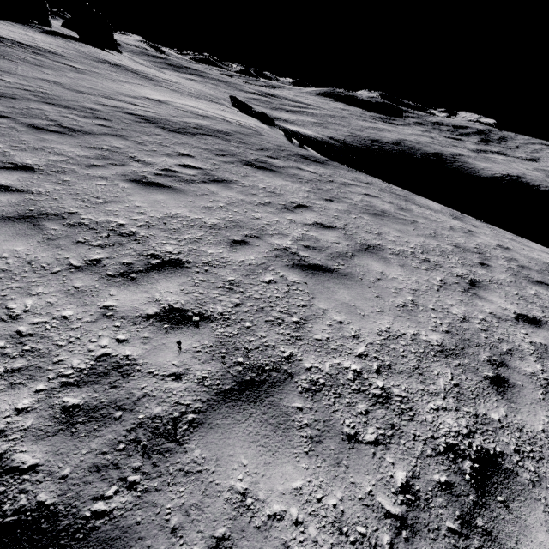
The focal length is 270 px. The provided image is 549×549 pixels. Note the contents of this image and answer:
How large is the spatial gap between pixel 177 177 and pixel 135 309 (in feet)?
15.1

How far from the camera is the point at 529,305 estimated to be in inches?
208

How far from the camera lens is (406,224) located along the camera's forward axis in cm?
768

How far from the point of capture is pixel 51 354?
8.00 ft

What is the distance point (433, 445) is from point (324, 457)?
1099mm

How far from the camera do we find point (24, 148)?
238 inches

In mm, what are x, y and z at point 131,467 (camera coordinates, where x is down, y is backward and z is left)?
(1345, -1917, 997)

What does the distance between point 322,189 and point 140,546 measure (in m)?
8.60

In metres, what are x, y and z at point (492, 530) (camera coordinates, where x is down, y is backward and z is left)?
(1.94, -2.08, -1.66)

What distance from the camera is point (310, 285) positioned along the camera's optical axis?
4.20 meters

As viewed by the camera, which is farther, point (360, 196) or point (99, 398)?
point (360, 196)

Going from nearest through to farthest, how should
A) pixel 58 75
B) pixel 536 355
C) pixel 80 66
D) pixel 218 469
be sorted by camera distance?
pixel 218 469 < pixel 536 355 < pixel 58 75 < pixel 80 66

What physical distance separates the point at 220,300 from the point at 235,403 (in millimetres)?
1365

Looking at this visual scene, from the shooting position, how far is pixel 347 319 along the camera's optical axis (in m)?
3.73

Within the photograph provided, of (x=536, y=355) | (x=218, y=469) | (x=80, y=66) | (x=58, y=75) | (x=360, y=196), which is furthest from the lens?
(x=80, y=66)

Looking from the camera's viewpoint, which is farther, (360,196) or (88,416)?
(360,196)

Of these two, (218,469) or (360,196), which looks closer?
(218,469)

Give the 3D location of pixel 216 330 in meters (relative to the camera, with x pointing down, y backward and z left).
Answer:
(0.63, -3.07, 0.65)

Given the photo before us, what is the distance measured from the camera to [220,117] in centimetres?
1692

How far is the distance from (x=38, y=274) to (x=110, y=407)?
2.02 m

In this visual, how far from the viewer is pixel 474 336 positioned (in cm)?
405

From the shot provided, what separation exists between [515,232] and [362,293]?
282 feet

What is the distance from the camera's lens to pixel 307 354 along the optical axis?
3.08 meters
